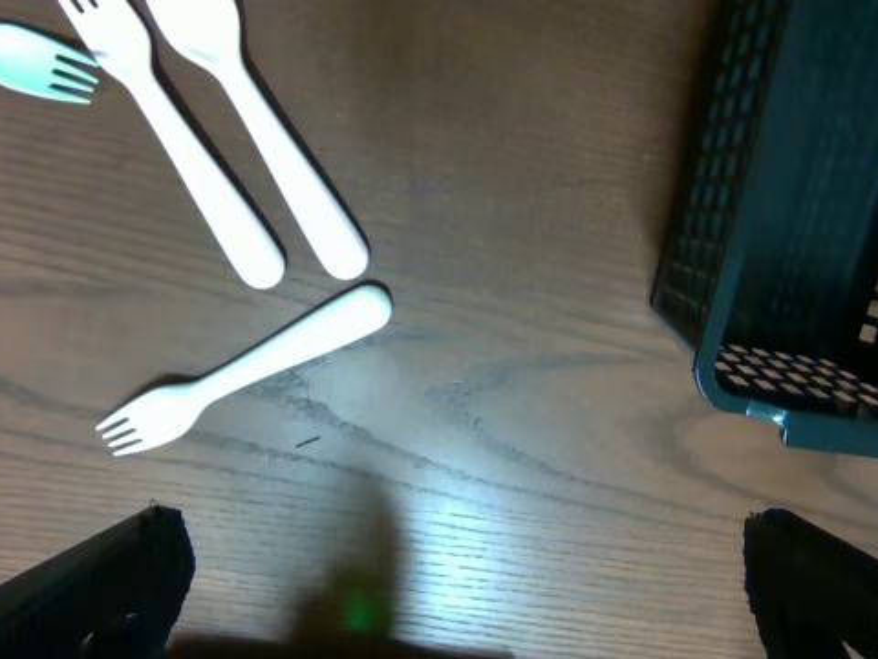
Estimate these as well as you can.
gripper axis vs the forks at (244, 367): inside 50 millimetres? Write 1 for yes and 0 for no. 0
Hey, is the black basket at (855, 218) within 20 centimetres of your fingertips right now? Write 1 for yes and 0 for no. 0
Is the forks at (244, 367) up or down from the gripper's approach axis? In the end effector's frame, pointing straight at the forks at (244, 367) requires the gripper to move down.
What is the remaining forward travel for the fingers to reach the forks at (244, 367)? The approach-axis offset between the TCP and the forks at (244, 367) is 7.2 inches.
